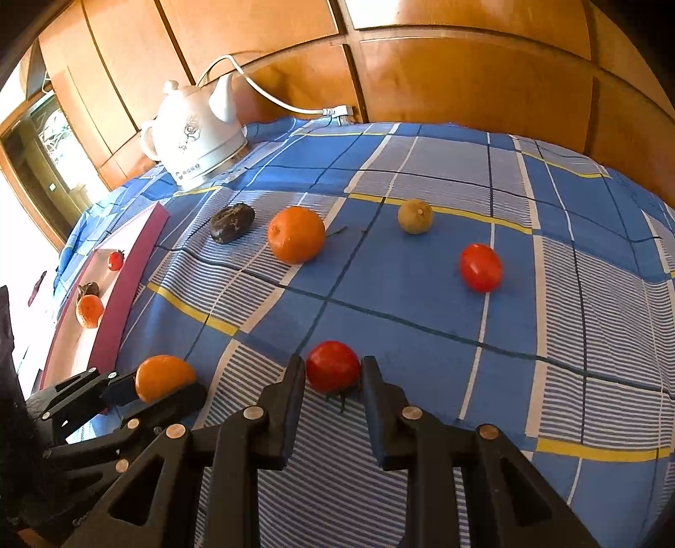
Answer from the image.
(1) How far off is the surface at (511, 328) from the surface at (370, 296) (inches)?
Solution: ~3.5 inches
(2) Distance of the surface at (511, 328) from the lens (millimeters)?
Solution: Somewhere near 123 millimeters.
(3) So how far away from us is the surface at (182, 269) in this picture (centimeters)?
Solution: Depth: 21.0 centimeters.
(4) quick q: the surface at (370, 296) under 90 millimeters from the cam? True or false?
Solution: False.
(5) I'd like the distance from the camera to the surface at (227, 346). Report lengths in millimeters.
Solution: The depth is 155 millimeters.
